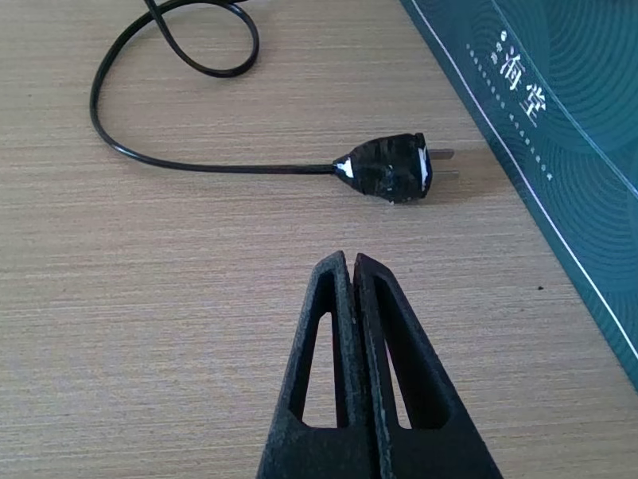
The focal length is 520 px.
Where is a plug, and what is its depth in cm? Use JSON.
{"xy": [385, 168], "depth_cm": 22.8}
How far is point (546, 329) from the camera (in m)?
0.224
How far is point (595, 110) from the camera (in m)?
0.191
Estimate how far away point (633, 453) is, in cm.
20.5
